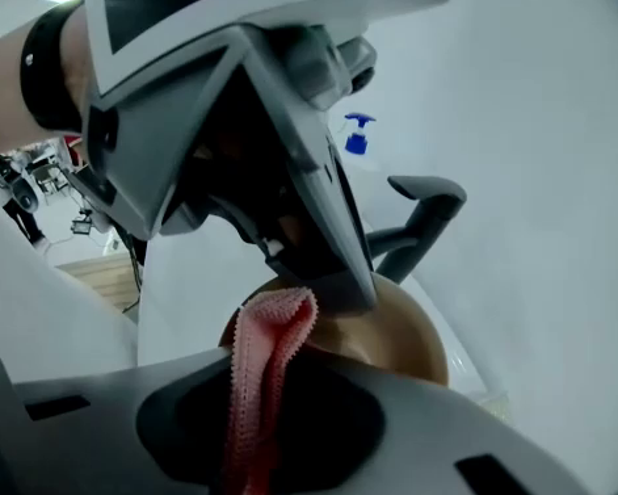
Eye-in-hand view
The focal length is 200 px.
**Question:** The point at (437, 321) is how far from the camera?
(A) 192 millimeters (B) 275 millimeters (C) 134 millimeters
**Answer:** B

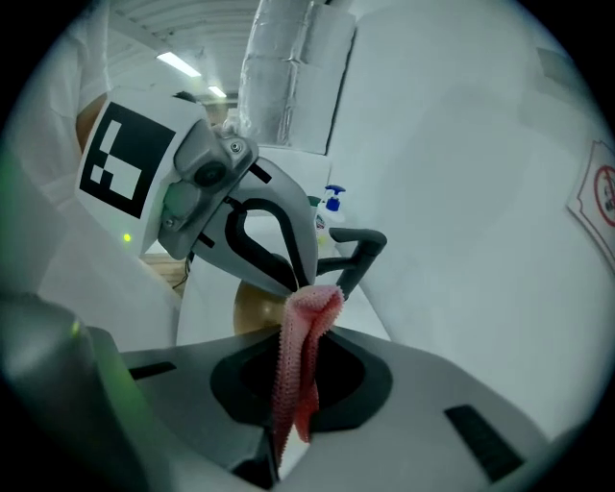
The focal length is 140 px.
**Question:** The point at (175, 245) is how far from the camera?
(A) 584 millimeters (B) 88 millimeters (C) 166 millimeters (D) 311 millimeters
**Answer:** B

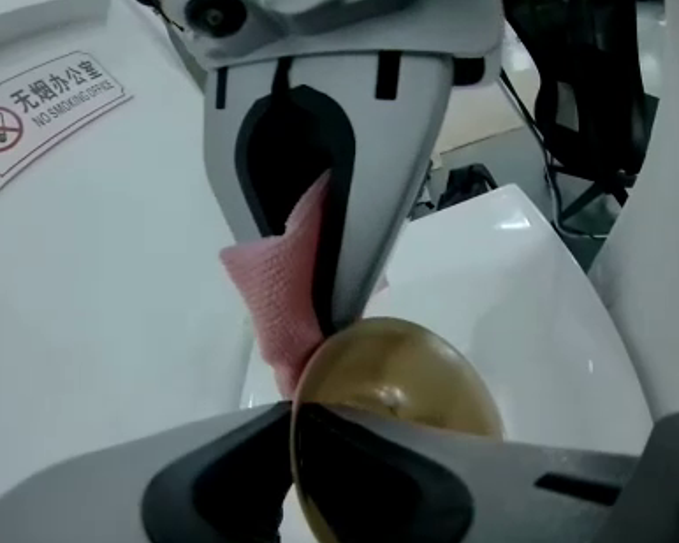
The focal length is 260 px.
**Question:** The point at (141, 199) is how far from the camera?
(A) 109 millimeters (B) 174 millimeters (C) 277 millimeters
**Answer:** C

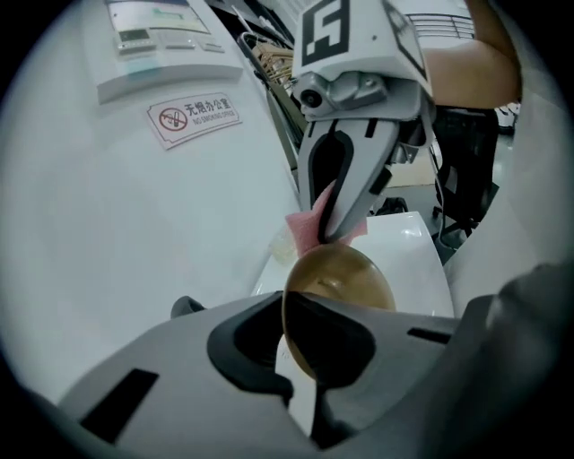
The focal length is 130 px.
**Question:** The point at (196, 219) is how far from the camera?
(A) 253 millimeters (B) 372 millimeters (C) 804 millimeters (D) 547 millimeters
**Answer:** A

